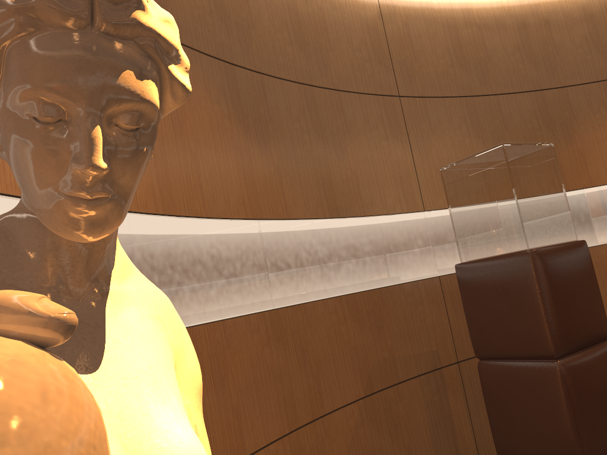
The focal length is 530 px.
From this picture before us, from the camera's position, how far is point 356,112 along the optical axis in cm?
307

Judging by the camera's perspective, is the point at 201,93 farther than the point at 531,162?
No

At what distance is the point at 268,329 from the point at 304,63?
149 cm

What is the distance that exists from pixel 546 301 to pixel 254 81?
1.68 metres

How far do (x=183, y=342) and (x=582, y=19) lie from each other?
423cm

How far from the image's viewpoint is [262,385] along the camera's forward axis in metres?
2.13

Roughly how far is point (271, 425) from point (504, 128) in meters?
2.59

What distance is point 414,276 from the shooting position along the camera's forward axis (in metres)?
3.06

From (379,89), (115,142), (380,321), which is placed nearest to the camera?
(115,142)

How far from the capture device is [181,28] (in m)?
2.21

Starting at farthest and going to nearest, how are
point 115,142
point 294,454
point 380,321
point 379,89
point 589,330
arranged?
point 379,89 → point 380,321 → point 589,330 → point 294,454 → point 115,142

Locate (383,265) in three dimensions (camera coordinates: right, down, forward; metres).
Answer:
(0.45, 0.21, 2.94)

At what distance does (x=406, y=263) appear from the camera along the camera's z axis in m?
3.05

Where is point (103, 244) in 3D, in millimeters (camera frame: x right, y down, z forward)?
(-205, 17, 538)

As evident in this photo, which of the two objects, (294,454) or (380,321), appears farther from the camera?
(380,321)

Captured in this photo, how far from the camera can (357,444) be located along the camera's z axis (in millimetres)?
2509

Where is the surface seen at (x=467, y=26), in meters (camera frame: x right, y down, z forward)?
(1.15, -1.41, 3.68)

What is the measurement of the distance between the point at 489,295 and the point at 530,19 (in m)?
2.38

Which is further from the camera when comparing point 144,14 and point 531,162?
point 531,162

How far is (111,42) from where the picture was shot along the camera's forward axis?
1.46 ft

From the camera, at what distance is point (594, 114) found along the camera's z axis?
3.75 meters

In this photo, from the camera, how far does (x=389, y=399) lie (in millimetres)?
2734

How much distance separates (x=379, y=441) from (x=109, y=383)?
2402 millimetres
